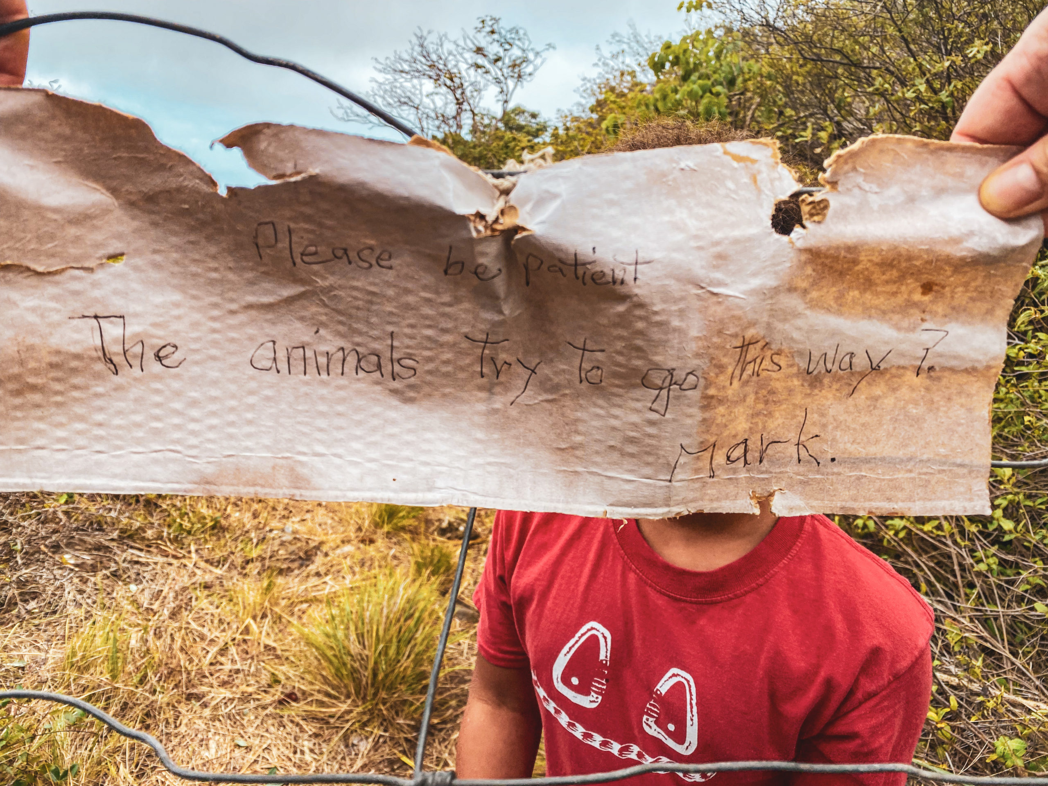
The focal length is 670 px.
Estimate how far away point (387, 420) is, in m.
0.409
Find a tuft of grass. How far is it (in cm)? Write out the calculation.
Position in the image: (376, 648)
Endpoints: (364, 727), (391, 568)
Size in the image = sqrt((391 - 364)^2 + (727 - 568)^2) = 161 px
Real size ≈ 33.5 cm
Depth = focal length * real size / size in the image = 670 * 33.5 / 161 = 139.4 cm
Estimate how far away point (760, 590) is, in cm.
58.2
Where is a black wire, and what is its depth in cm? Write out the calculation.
Position in the image: (442, 646)
Endpoints: (415, 775), (472, 507)
Size in the image = sqrt((472 - 415)^2 + (775 - 507)^2) = 274 px
Real size ≈ 17.9 cm
Depth = focal length * real size / size in the image = 670 * 17.9 / 274 = 43.8 cm
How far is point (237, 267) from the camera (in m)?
0.388
